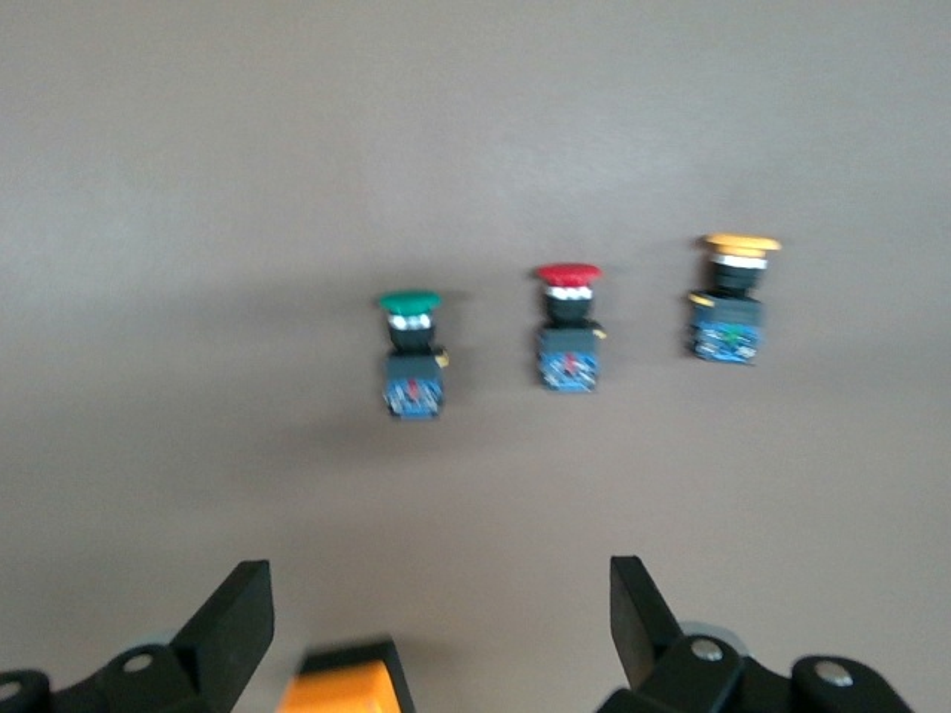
Prompt: What about the red-capped button, within 10 cm of the jaw tips? Answer in JSON.
Response: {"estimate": false}

